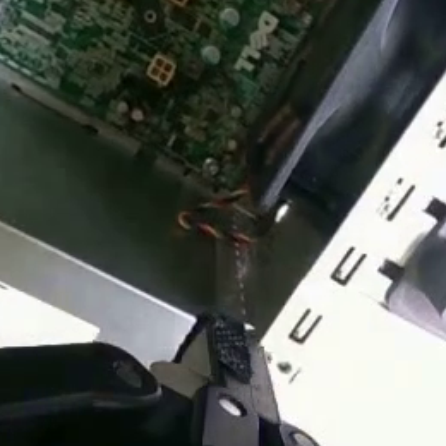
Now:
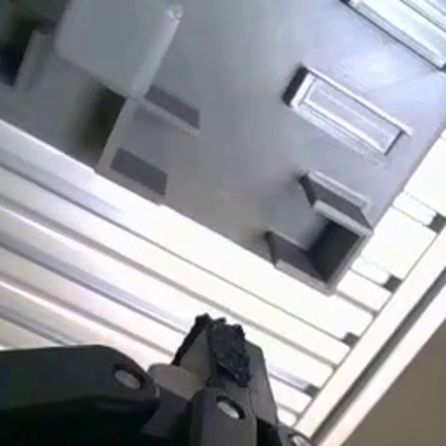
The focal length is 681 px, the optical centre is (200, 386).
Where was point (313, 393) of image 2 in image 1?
out of view
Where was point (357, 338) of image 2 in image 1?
out of view
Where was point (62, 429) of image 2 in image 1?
on the gripper
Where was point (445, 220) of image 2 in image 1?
out of view
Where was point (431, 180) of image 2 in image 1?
out of view
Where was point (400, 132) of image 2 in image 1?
out of view
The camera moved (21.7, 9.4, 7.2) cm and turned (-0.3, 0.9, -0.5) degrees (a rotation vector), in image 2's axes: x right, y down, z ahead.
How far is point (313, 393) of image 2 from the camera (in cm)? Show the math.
Same point in image 1: out of view, so can't triangulate
Depth ≈ 41.4 cm
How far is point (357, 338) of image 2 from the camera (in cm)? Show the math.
Same point in image 1: out of view, so can't triangulate
Depth ≈ 39.4 cm
